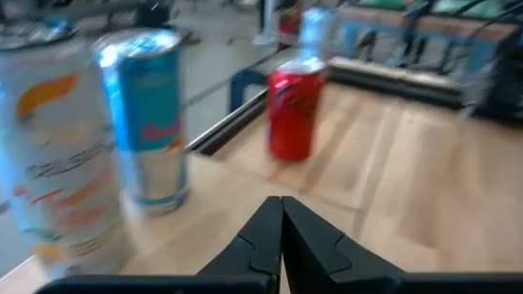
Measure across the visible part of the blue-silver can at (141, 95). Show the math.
Actual size ~ 14.2 cm
Endpoints: (139, 28), (147, 213)
Apparent size = sqrt((147 - 139)**2 + (213 - 28)**2) = 185 px
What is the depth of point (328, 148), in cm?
44.6
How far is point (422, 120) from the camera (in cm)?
53.2
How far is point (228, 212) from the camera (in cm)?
26.7
